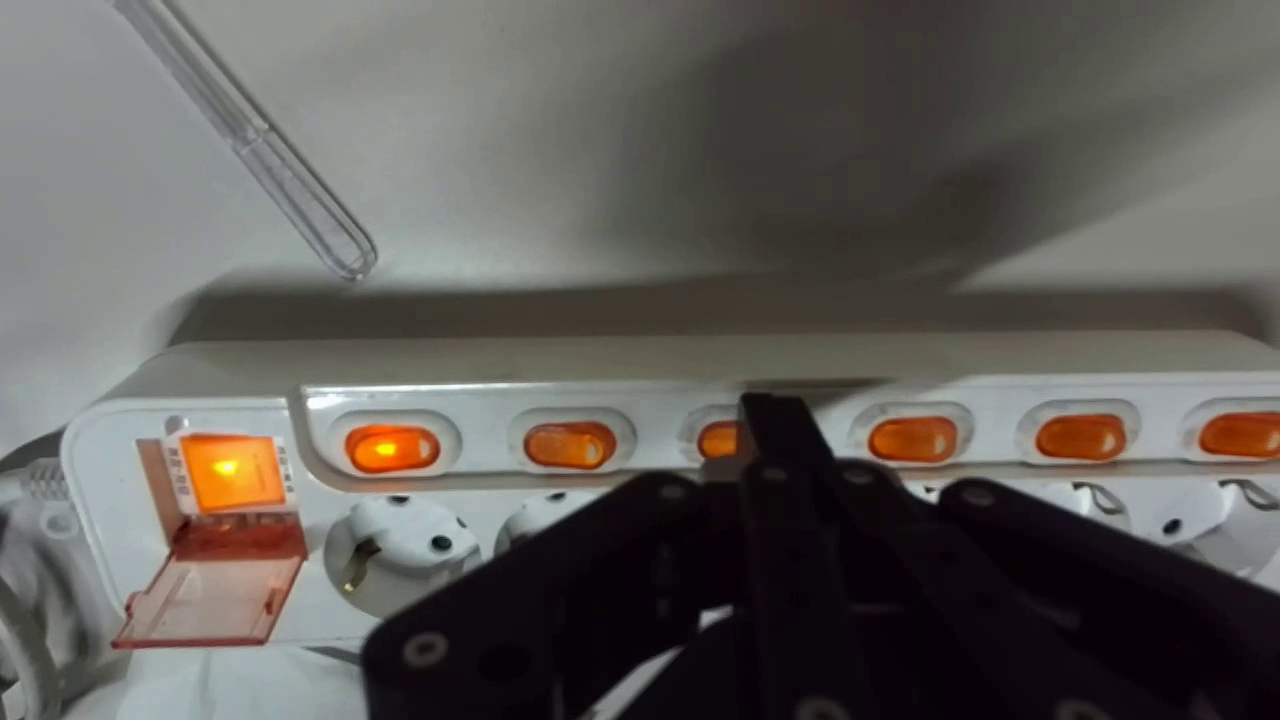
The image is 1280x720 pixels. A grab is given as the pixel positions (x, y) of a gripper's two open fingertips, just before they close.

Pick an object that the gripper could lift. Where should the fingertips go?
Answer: [[216, 495], [244, 664]]

